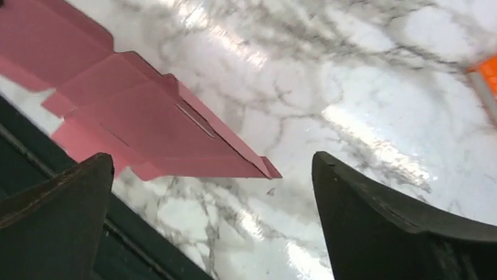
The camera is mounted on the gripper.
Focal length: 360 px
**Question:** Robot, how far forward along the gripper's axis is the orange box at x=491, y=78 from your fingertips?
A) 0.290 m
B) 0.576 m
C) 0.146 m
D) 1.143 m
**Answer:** C

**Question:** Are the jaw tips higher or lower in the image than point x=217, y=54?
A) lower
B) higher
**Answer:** A

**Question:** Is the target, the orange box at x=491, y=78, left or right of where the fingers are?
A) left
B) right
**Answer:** B

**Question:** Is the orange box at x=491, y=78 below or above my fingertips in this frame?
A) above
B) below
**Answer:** A

